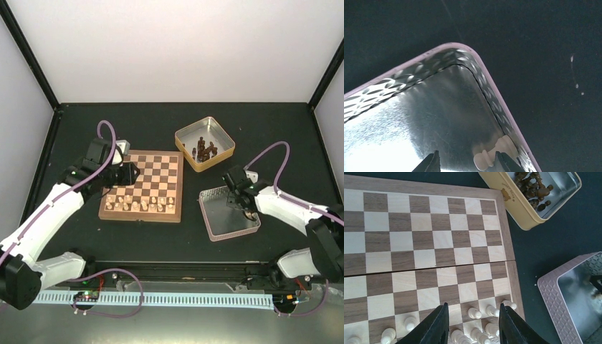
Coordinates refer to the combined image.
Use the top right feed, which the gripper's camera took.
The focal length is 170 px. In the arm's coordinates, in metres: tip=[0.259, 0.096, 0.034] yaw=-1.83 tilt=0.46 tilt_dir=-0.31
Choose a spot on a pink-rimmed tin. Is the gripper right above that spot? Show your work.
Pink-rimmed tin: pixel (391, 84)
Spot straight below the gripper: (466, 149)
Error right in the image ≈ -0.046 m
Error up in the image ≈ 0.045 m
Image right, in the arm's axes = (cos(yaw), sin(yaw)) = (cos(-1.83), sin(-1.83)) = (-0.256, -0.967)
Image up, in the arm's axes = (-sin(yaw), cos(yaw)) = (0.967, -0.256)
Move = error right × image right + error up × image up = -0.046 × (-0.256, -0.967) + 0.045 × (0.967, -0.256) = (0.055, 0.033) m
New position = tip + move = (0.259, 0.096) + (0.055, 0.033) = (0.314, 0.129) m
Distance to move = √(0.055² + 0.033²) = 0.064 m
Lined up (within 0.02 m)? 0.064 ≥ 0.02, so no
